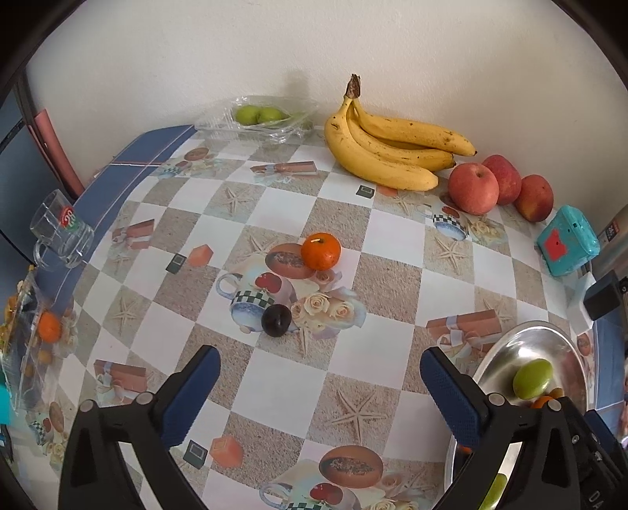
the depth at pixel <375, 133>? About 28.4 centimetres
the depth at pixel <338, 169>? About 30.7 centimetres
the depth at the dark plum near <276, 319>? About 18.6 centimetres
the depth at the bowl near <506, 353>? About 17.0 centimetres
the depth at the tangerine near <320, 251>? About 21.0 centimetres
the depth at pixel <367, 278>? About 22.7 centimetres
